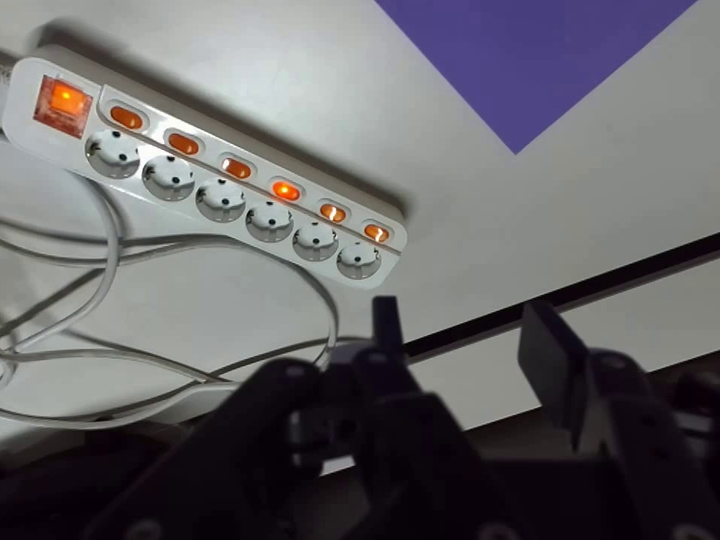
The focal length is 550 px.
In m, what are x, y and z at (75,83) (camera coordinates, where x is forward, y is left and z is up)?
(0.380, 0.195, 0.128)

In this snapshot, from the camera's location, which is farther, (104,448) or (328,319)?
(104,448)

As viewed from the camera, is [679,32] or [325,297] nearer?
[679,32]

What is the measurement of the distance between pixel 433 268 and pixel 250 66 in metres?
0.247

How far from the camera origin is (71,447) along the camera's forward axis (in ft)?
2.101

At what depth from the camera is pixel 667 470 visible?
0.273 ft

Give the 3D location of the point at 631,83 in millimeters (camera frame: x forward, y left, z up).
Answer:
(442, -218, 150)

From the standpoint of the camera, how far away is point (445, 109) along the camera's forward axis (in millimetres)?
444

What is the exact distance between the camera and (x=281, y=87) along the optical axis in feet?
1.399

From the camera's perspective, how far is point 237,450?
0.093 m

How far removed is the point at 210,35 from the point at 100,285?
229mm

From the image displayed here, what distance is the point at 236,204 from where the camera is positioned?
458 mm

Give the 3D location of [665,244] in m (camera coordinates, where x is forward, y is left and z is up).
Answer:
(0.539, -0.300, 0.025)

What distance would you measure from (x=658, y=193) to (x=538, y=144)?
134 millimetres

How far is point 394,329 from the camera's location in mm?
146

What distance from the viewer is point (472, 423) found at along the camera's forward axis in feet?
2.211

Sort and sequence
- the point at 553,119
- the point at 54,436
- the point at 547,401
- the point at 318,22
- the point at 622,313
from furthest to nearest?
the point at 54,436 > the point at 622,313 > the point at 553,119 > the point at 318,22 > the point at 547,401

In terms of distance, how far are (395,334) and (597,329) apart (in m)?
0.519

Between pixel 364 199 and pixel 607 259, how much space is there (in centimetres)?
26.0

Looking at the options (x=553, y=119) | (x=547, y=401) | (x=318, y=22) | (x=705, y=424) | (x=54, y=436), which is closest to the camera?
(x=705, y=424)

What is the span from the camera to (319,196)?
0.444m

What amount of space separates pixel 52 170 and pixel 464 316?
0.402m

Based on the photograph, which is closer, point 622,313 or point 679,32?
point 679,32
